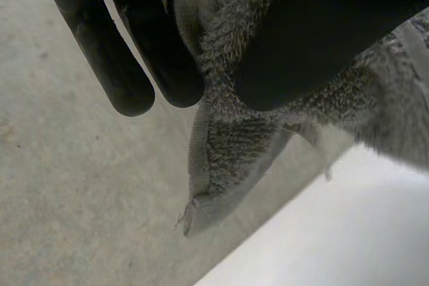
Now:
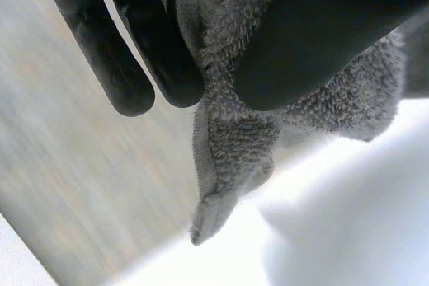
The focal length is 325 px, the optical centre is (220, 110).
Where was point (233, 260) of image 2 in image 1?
out of view
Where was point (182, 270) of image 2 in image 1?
out of view
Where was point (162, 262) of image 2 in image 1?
out of view
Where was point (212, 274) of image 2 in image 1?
out of view
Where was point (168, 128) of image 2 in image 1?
[78, 232]
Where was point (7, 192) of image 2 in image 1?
out of view
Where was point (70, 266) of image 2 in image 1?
out of view
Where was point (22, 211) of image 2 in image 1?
out of view
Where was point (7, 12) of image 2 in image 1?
out of view
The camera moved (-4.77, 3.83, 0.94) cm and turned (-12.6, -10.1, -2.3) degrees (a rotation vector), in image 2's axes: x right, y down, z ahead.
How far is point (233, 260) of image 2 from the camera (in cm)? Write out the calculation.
Same point in image 1: out of view, so can't triangulate
Depth by eye ≈ 47.2 cm
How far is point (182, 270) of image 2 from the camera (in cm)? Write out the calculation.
Same point in image 1: out of view, so can't triangulate
Depth by eye ≈ 52.4 cm
